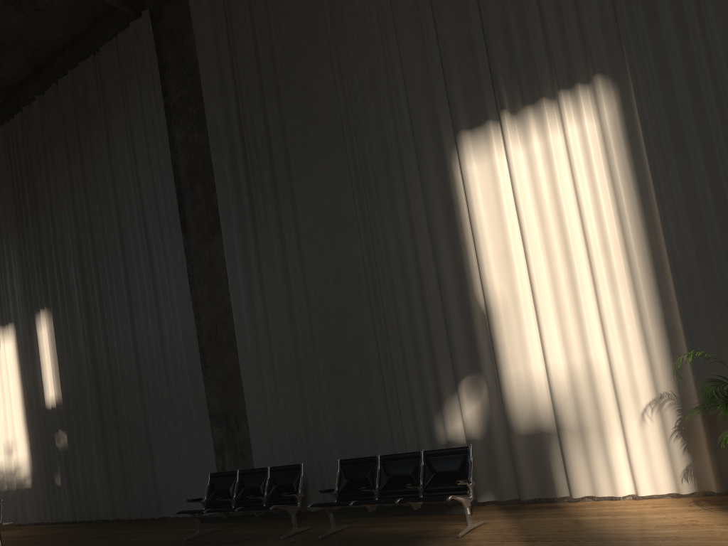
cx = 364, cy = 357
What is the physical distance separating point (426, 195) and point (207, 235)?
13.7 feet

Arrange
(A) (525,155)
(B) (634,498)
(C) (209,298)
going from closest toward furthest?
(B) (634,498), (A) (525,155), (C) (209,298)

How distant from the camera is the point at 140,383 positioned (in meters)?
11.0

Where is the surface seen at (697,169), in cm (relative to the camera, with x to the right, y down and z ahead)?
(322, -181, 602)

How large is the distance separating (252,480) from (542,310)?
442 cm

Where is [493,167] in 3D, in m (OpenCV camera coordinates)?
(1.49, -2.19, 7.21)

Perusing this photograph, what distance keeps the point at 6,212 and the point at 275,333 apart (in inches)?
329

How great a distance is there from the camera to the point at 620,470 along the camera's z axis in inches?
257

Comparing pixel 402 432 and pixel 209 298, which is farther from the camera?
pixel 209 298

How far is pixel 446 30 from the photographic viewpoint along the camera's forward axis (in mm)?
7482

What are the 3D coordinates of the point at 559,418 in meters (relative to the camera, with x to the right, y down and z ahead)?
(2.12, 0.66, 6.78)

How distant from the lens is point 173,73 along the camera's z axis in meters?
10.6

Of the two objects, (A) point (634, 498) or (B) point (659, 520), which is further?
(A) point (634, 498)

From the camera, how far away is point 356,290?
834 cm

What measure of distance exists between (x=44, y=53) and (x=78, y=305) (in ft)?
16.9

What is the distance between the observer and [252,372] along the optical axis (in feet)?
31.2

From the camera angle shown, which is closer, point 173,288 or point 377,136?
point 377,136

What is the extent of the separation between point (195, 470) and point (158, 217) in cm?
434

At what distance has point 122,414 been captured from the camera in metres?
11.4

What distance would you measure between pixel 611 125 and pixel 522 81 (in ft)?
3.81

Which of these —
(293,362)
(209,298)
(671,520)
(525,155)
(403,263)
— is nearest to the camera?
(671,520)

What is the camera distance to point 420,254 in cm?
774

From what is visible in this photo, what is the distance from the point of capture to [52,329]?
12719 mm
